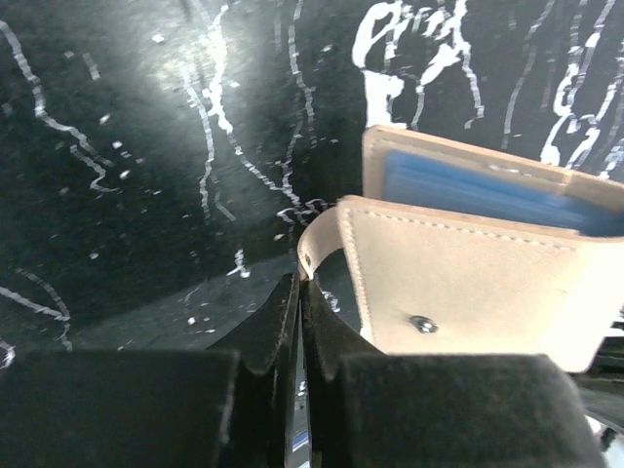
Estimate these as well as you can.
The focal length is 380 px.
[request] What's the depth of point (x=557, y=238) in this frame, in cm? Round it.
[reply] About 9 cm
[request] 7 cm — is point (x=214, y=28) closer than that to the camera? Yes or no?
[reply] No
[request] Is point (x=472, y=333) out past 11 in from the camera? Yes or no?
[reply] No
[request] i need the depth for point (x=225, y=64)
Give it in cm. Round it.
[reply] About 11 cm
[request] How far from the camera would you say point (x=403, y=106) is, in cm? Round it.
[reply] About 15 cm
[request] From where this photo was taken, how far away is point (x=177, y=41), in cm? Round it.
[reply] About 10 cm
